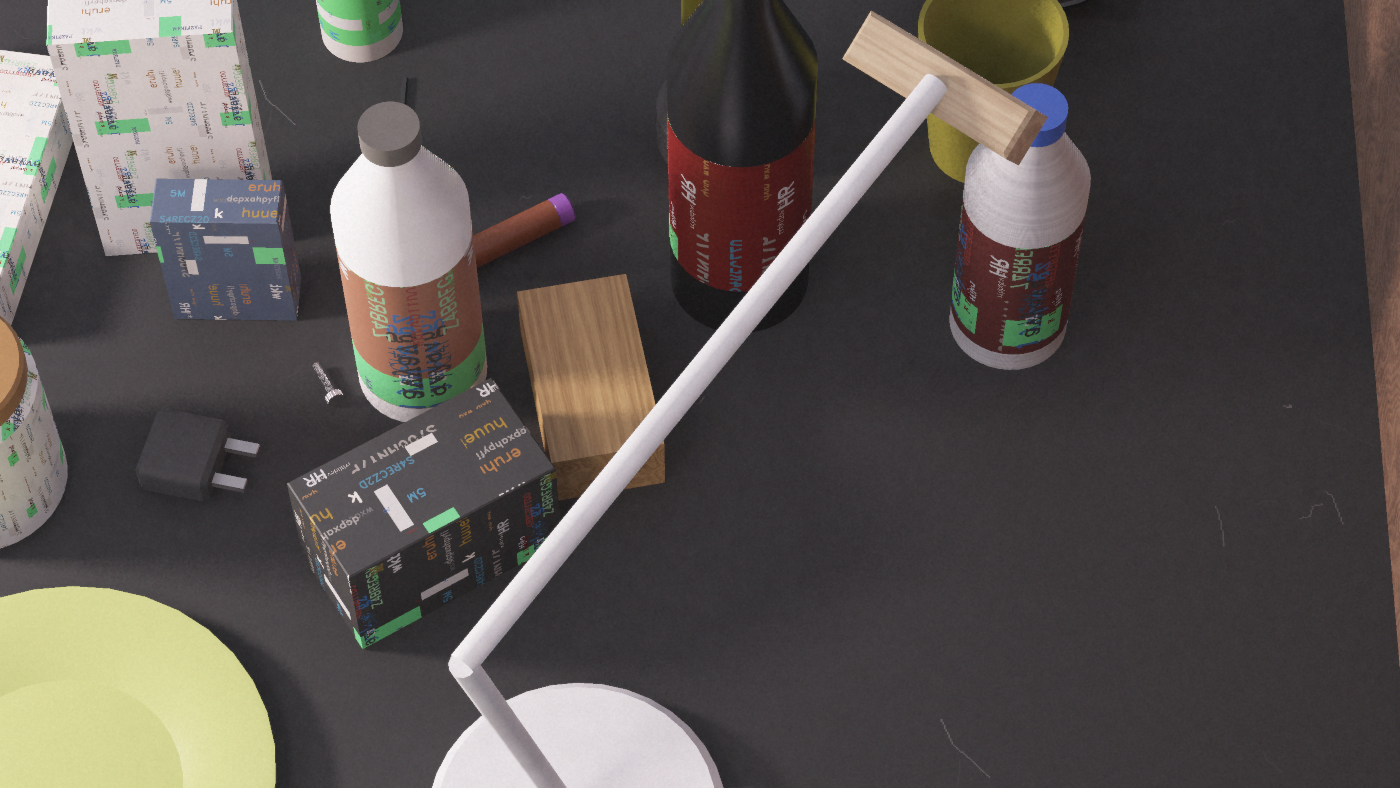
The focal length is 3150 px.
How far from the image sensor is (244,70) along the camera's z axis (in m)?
1.639

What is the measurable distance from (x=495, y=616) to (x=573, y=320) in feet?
1.263

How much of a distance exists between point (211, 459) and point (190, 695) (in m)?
0.134

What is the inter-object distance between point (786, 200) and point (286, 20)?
37.2 centimetres

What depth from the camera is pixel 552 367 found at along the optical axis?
1656 millimetres

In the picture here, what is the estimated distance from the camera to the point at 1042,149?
1.567 metres

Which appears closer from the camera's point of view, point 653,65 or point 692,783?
point 692,783

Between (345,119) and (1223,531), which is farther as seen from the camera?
(345,119)

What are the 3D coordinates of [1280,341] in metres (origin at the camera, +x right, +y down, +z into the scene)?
(0.315, -0.028, 1.709)

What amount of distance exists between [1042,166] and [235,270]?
1.424 ft

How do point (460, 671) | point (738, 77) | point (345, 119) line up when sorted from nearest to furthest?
point (460, 671) → point (738, 77) → point (345, 119)

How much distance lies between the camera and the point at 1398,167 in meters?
1.653

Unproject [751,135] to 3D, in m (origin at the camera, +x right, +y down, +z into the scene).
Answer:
(0.026, -0.128, 1.566)

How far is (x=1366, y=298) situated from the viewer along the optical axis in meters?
1.724

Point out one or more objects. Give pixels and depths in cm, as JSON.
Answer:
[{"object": "box", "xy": [426, 511], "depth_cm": 156.6}, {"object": "block", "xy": [587, 378], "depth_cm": 165.2}]

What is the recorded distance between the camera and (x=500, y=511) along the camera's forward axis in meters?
1.582

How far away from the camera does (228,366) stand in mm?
1703

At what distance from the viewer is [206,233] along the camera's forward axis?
5.416 feet
